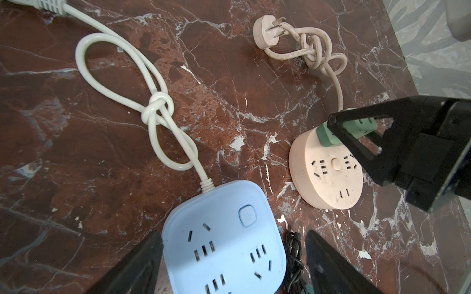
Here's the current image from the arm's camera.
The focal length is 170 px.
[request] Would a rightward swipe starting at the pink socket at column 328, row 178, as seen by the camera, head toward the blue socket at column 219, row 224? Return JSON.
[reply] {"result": "no"}
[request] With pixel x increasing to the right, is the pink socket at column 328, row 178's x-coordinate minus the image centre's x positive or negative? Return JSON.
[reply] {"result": "positive"}
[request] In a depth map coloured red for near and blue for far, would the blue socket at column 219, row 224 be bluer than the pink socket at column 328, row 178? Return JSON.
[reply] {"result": "no"}
